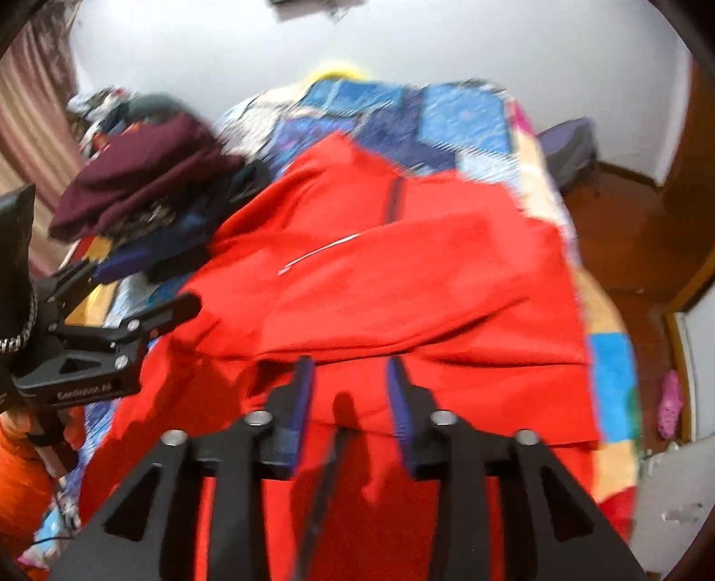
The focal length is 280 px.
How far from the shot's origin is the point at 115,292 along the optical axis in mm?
412

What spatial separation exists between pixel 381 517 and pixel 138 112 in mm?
1804

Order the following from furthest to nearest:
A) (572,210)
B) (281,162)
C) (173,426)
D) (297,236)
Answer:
(572,210), (281,162), (297,236), (173,426)

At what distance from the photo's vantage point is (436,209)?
255 millimetres

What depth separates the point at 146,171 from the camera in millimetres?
261

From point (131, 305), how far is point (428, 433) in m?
0.582

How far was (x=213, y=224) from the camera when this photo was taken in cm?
36.2

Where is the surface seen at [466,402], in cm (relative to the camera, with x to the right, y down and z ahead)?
(7.1, 7.2, 16.2)

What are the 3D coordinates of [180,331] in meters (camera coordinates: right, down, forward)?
(-0.202, 0.047, 0.274)

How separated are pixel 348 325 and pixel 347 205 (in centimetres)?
15.3

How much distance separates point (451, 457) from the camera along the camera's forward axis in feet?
0.192

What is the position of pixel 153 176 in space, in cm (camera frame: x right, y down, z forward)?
(-26.3, -15.0, 27.1)

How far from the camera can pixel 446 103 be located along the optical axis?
505mm

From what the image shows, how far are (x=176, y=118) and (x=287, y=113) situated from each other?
333mm

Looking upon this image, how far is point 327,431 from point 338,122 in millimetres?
583

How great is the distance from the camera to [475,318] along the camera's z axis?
0.178m

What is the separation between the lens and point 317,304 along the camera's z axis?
0.226 meters

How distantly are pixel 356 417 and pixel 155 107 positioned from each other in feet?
5.794

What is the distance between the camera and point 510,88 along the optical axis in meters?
0.960

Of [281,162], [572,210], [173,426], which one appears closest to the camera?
[173,426]

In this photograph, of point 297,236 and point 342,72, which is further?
point 342,72

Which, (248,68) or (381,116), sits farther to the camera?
(248,68)

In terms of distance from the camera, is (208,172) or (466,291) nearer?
(466,291)
